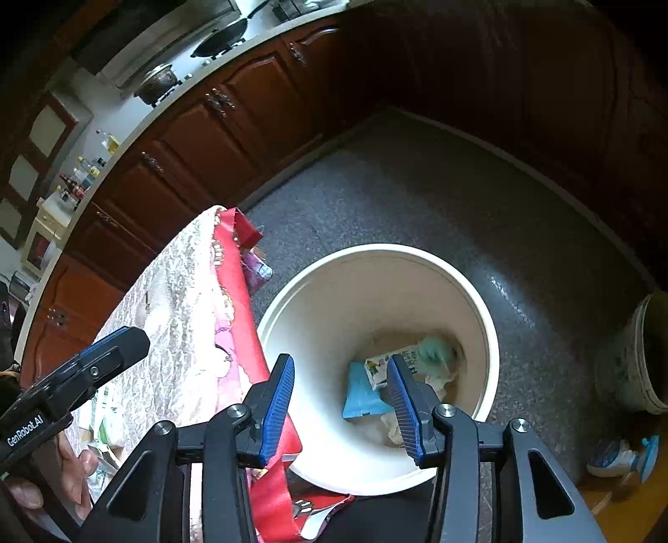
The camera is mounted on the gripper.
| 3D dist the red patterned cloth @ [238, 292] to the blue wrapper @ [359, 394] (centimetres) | 28 |
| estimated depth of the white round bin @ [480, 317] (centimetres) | 22 |
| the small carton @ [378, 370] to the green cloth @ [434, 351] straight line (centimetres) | 10 |
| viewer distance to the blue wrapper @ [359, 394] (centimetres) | 44 |
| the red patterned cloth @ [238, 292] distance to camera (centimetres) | 29 |
